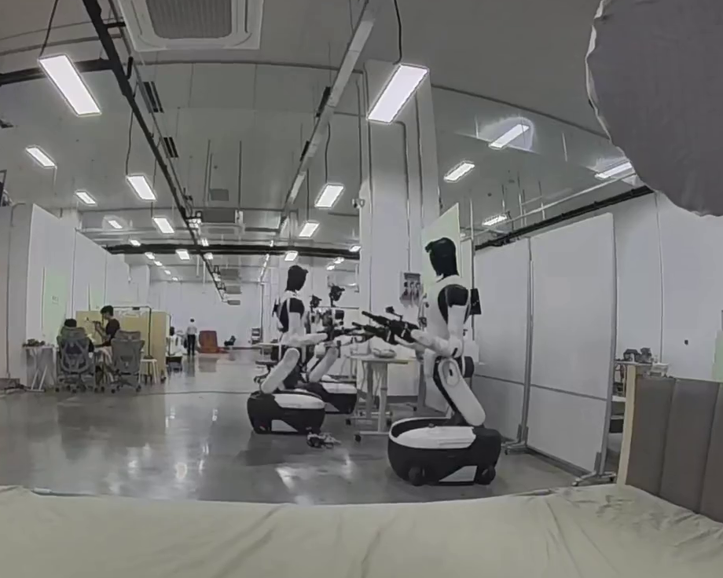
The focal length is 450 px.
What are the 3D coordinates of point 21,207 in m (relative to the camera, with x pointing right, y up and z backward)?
(-5.505, 1.666, -5.964)

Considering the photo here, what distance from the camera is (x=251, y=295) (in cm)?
832.0

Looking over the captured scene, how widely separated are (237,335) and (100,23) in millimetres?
5947

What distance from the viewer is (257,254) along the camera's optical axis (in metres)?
8.53

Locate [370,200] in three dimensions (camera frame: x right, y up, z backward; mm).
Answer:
(162, 1356, -6847)

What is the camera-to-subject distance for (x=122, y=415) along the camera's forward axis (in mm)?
4474

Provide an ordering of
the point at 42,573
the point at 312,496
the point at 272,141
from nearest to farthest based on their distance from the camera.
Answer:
the point at 42,573
the point at 312,496
the point at 272,141

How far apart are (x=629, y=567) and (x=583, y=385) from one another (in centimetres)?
254.6

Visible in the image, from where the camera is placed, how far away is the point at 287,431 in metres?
3.95

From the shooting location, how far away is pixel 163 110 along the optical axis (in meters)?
7.45

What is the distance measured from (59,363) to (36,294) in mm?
1338

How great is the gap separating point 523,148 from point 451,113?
5.335 feet

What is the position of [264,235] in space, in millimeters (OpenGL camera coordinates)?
(-1930, 1126, -8948)

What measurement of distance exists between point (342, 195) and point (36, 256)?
18.345 feet

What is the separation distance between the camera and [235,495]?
2318 millimetres

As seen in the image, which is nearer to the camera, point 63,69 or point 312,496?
point 312,496

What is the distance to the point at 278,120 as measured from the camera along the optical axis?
26.132 ft

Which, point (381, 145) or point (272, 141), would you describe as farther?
point (272, 141)

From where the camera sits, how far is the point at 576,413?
9.900 ft

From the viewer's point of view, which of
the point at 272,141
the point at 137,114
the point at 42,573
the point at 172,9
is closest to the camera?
the point at 42,573

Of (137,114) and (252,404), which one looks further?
(137,114)

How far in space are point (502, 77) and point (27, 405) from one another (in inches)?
341.41

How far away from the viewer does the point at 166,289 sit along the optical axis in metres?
8.27
